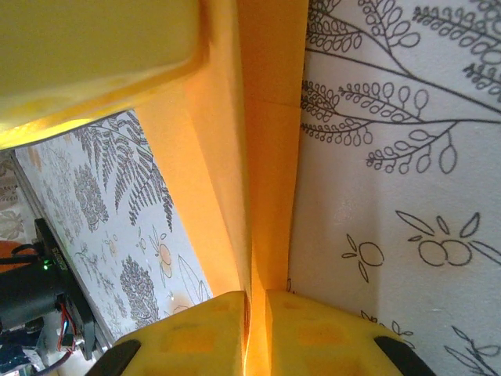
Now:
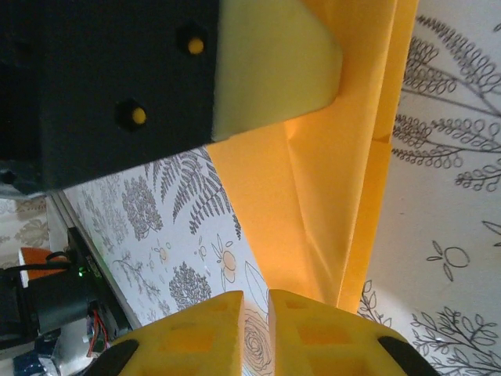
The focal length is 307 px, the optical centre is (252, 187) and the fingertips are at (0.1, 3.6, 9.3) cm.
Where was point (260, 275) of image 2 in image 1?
[192, 270]
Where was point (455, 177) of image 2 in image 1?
[366, 157]
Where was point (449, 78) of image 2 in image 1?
[354, 31]
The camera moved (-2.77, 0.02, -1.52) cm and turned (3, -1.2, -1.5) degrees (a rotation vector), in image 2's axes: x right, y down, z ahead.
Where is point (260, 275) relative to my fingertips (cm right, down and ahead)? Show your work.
Same point in image 1: (192, 270)
Lens distortion: small
Corrected for the turn = (192, 270) rotated by (-3, 1.2, 1.5) degrees = (195, 286)
Parallax in x = 195 − 260 = -65 px
Pixels from centre = 195 − 252 = -57 px
Depth = (focal length × move right − pixels from centre × move ahead) ÷ parallax = (307 × (-2.77) − (-57) × (-1.52)) ÷ (-65) = (-850.39 − 86.64) ÷ (-65) = -937.03 ÷ (-65) = 14.4 cm
Right of the camera = (x − centre x) × depth ÷ focal length = (260 − 252) × 14.4 ÷ 307 = 0.4 cm
Down from the camera = (y − centre y) × depth ÷ focal length = (275 − 187) × 14.4 ÷ 307 = 4.1 cm
Offset = (right, down, depth) − fingertips = (0.4, 4.1, 14.4) − (0.1, 3.6, 9.3) = (0.3, 0.5, 5.1) cm
If I closed now, would that point be between the fingertips? no
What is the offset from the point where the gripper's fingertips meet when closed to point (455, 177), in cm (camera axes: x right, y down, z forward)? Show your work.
Same point in image 1: (366, 157)
Lens distortion: small
Corrected for the turn = (366, 157) rotated by (-3, 1.2, 1.5) degrees = (374, 176)
Parallax in x = 374 − 455 = -81 px
Pixels from centre = 374 − 252 = 122 px
Depth = (focal length × move right − pixels from centre × move ahead) ÷ parallax = (307 × (-2.77) − 122 × (-1.52)) ÷ (-81) = (-850.39 − (-185.44)) ÷ (-81) = -664.95 ÷ (-81) = 8.2 cm
Right of the camera = (x − centre x) × depth ÷ focal length = (455 − 252) × 8.2 ÷ 307 = 5.4 cm
Down from the camera = (y − centre y) × depth ÷ focal length = (177 − 187) × 8.2 ÷ 307 = -0.3 cm
Offset = (right, down, depth) − fingertips = (5.4, -0.3, 8.2) − (0.1, 3.6, 9.3) = (5.3, -3.9, -1.1) cm
If I closed now, would that point be between the fingertips? no
